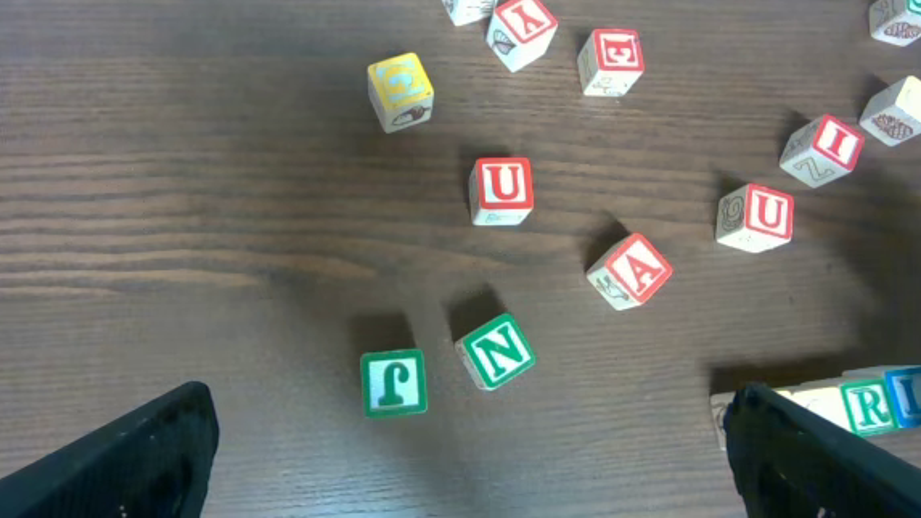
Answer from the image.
<question>If this image were a map with north pointing up, which of the yellow block seen at x=396, y=74 or the green block seen at x=392, y=370 would lie further north?</question>
<answer>the yellow block</answer>
<question>If you rotated this photo by 180 degrees, would the yellow block seen at x=396, y=74 be the lower of the two, compared with the green block seen at x=392, y=370?</question>
<answer>yes</answer>
